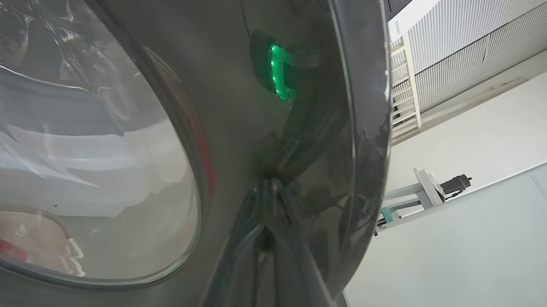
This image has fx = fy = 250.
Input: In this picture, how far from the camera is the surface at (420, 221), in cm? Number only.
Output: 119.2
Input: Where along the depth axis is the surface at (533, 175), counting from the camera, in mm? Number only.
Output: 1024
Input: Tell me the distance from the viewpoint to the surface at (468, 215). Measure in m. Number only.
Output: 1.104
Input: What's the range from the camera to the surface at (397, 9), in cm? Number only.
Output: 28.1
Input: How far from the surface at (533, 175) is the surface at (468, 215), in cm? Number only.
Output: 31.5
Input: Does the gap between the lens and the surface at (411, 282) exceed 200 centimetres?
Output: no
